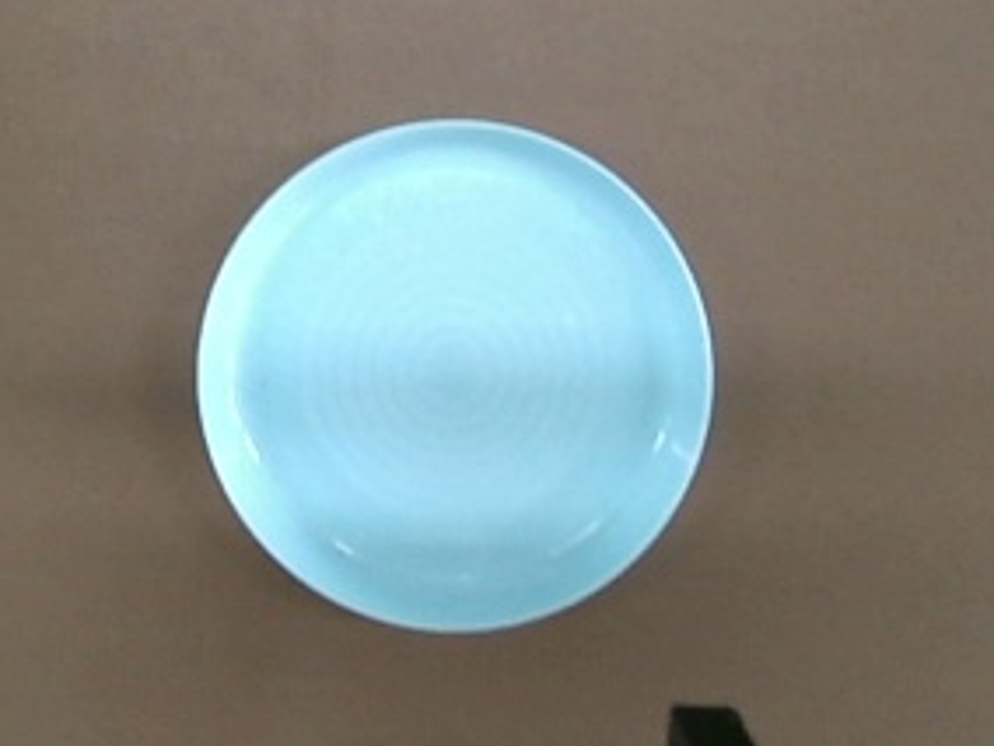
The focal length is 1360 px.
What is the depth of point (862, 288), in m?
0.497
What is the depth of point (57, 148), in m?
0.506
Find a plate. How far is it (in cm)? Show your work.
Pixel: (453, 330)
Opposite edges: (197, 374), (712, 374)
Size in the image = 712 − 197 = 515 px
Real size ≈ 18.5 cm
Distance = focal length × real size ÷ size in the image = 1360 × 18.5 ÷ 515 = 48.9 cm
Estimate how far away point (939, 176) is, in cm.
49.2
